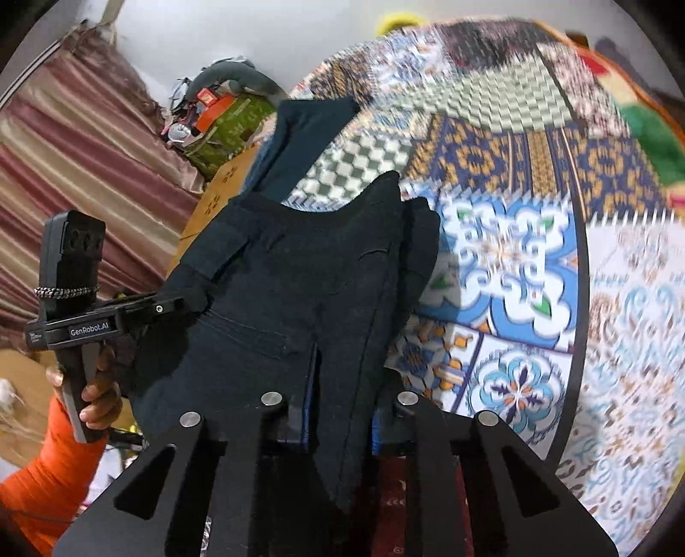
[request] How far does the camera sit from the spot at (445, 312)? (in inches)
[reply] 6 inches
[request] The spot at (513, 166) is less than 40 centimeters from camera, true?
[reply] yes
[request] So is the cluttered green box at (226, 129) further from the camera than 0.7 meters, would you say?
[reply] yes
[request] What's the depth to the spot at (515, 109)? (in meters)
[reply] 0.23 meters
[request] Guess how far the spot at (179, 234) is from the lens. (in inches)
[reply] 60 inches
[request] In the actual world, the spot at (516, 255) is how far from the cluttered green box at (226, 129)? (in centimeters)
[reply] 164 centimeters
